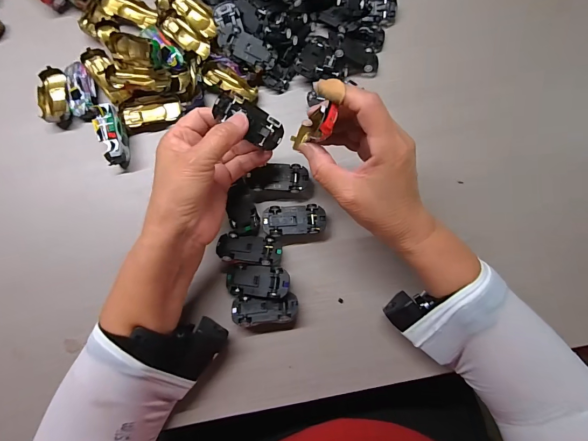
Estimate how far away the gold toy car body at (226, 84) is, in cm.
37.3
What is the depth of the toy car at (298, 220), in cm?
34.4
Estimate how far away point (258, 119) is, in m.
0.287
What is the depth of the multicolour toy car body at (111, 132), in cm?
35.4
